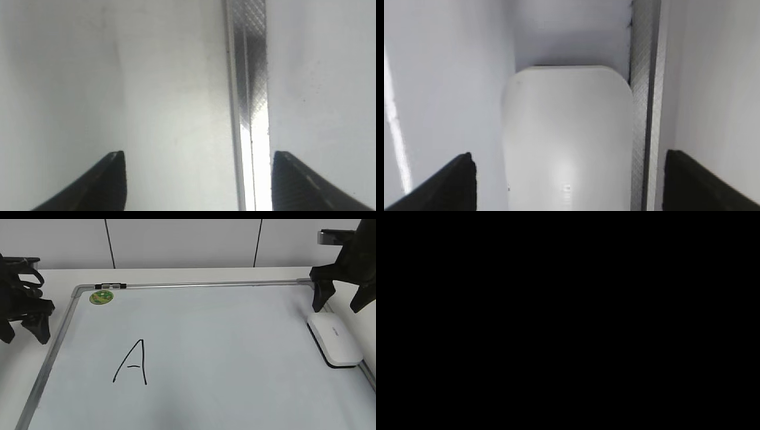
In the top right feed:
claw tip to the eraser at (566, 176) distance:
7.1 centimetres
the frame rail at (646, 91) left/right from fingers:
4.2 centimetres right
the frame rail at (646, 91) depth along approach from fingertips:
5.9 centimetres
